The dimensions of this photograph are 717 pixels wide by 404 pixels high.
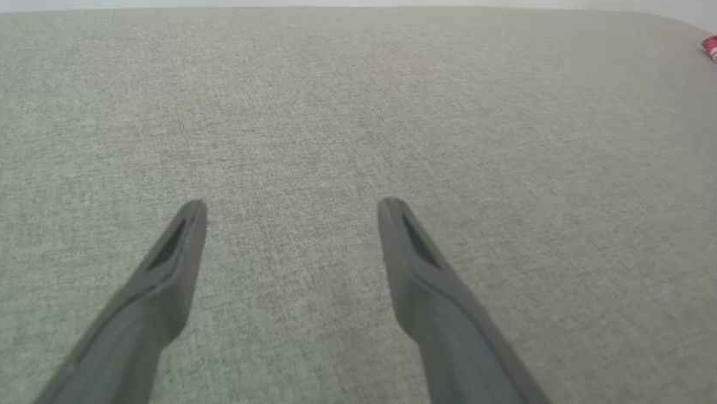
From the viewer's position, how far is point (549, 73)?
0.29m

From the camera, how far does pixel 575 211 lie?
0.19 metres

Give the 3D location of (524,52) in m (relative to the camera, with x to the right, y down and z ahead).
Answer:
(0.115, -0.104, 0.311)

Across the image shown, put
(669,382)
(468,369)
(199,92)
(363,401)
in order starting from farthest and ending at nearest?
(199,92), (669,382), (363,401), (468,369)

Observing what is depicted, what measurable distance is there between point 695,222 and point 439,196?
11.7cm

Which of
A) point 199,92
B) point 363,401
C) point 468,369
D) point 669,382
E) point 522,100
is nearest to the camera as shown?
point 468,369

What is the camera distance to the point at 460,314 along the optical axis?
0.249 feet

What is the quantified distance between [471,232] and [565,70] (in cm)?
18.8

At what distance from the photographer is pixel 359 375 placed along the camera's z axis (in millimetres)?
116

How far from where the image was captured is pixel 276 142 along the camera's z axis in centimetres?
17.6

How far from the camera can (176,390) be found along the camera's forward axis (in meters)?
0.10

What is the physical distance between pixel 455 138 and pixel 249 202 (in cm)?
10.6

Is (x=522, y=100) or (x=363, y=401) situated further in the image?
(x=522, y=100)

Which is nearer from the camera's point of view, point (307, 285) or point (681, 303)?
point (307, 285)

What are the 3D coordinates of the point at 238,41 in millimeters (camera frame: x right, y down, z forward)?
(-73, -99, 249)

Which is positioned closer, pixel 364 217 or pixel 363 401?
pixel 363 401

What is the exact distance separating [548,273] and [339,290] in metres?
0.08

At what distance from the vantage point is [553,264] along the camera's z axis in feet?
0.53

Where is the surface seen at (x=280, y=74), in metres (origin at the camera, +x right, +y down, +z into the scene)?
(-0.042, -0.068, 0.222)

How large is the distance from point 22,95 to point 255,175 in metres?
0.12

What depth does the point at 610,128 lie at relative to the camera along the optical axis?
245 mm

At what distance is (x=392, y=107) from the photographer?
21.6cm

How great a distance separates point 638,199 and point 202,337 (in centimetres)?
19.3
